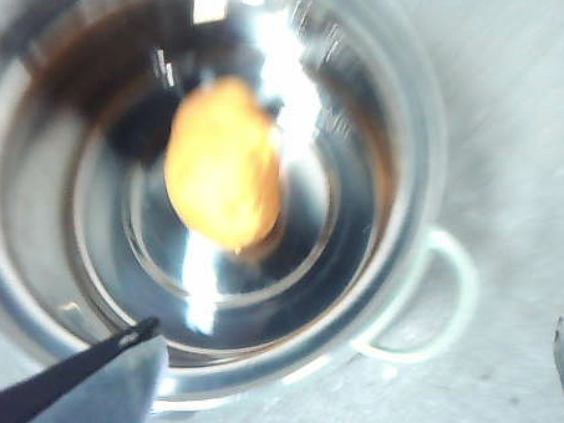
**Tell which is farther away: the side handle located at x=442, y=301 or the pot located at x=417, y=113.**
The side handle

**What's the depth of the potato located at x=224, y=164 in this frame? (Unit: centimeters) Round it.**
30 cm

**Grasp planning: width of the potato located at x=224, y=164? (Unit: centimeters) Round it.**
6 cm

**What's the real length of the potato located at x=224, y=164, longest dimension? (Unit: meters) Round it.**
0.10 m

